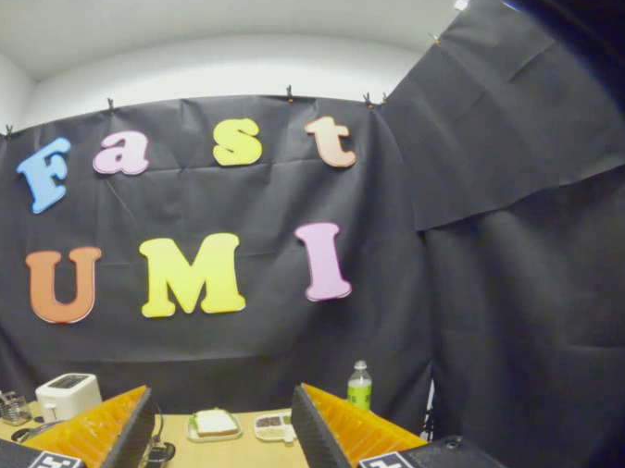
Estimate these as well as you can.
* **the white toaster @ (68, 393) camera range:** 17 inches
* **nearer item, the point at (87, 123) vs the sandwich @ (213, 424):** the sandwich @ (213, 424)
* **the green bottle @ (358, 386) camera distance:** 26 inches
* **the small tray @ (274, 426) camera distance:** 25 inches
* **closer to viewer the point at (77, 394) vs the point at (295, 186):** the point at (77, 394)
